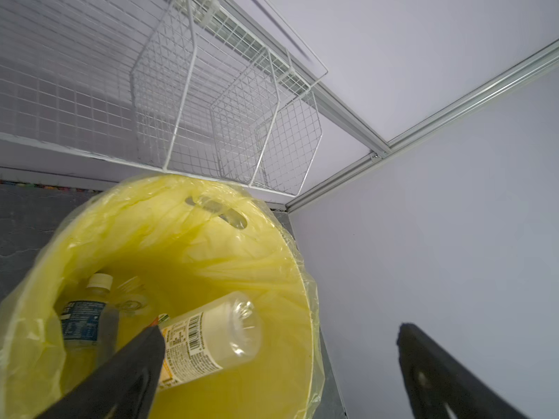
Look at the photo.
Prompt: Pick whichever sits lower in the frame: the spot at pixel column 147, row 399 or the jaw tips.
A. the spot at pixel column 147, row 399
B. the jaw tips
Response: A

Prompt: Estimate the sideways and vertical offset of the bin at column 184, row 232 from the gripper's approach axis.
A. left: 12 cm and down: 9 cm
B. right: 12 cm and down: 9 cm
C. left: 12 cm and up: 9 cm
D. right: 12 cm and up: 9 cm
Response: A

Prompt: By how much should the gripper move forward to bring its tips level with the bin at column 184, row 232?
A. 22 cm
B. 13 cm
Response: A

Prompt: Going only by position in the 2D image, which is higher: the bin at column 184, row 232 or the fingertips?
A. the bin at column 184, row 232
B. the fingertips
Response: A

